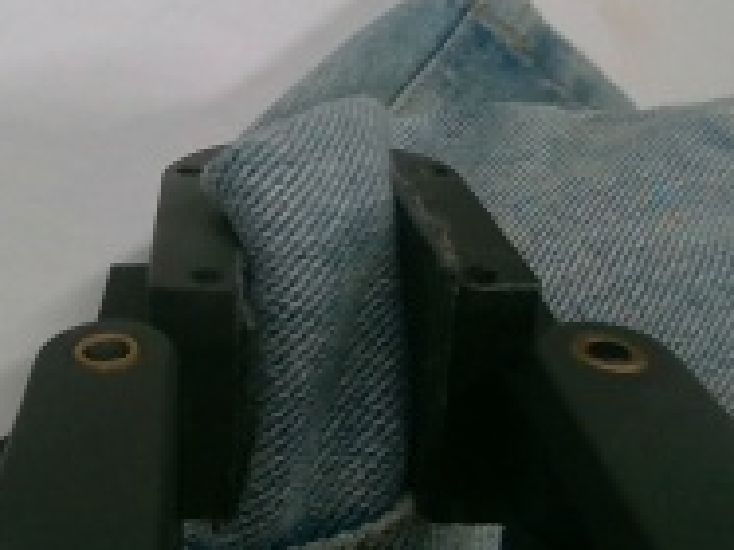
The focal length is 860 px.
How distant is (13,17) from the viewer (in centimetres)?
13.7

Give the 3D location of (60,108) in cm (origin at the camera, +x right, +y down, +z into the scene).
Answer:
(-5.2, -2.8, 13.7)

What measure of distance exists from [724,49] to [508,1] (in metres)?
0.138

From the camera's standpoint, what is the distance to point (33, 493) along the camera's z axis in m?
0.056

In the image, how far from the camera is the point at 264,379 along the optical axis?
0.287ft

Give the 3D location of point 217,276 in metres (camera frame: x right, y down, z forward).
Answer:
(-0.015, 0.000, 0.082)

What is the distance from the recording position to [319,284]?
0.292 ft

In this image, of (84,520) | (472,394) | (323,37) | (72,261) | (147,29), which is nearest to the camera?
(84,520)

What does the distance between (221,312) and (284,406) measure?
1.4cm

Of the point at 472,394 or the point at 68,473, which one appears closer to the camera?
the point at 68,473

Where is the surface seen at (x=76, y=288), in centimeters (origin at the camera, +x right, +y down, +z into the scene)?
(-4.5, 0.2, 12.8)

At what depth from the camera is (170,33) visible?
0.514 feet

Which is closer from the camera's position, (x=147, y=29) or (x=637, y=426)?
(x=637, y=426)

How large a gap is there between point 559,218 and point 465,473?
0.252 ft

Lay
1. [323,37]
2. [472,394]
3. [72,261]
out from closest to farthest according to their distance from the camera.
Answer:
[472,394] → [72,261] → [323,37]

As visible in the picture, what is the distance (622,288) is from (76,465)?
0.340 ft

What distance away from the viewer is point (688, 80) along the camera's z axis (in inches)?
10.79

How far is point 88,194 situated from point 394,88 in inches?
2.65

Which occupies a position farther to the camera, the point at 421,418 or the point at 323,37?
the point at 323,37

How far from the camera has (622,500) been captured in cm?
6.2

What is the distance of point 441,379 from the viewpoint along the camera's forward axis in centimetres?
8.5

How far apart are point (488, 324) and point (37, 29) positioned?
100mm

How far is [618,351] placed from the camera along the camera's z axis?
81mm
